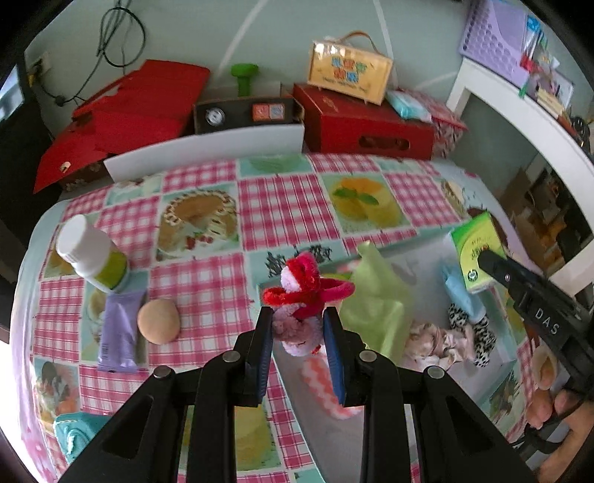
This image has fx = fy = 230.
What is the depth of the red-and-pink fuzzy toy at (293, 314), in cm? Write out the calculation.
Physical span ~ 3.8 cm
Endpoints: (277, 338), (321, 277)
Span in the image = sqrt((321 - 277)**2 + (338 - 277)**2) = 75 px
Depth = focal length * physical span / span in the image = 230 * 3.8 / 75 = 11.7 cm
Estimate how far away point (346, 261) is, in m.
0.241
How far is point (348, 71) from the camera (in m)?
0.413
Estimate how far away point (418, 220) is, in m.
0.323
